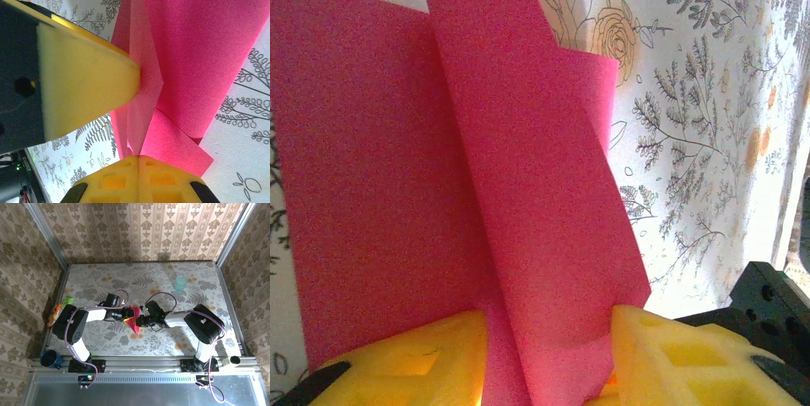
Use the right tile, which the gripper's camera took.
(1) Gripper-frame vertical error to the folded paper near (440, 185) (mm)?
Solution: up 42
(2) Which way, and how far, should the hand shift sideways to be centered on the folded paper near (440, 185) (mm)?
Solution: left 26
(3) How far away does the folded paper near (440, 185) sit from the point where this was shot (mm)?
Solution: 78
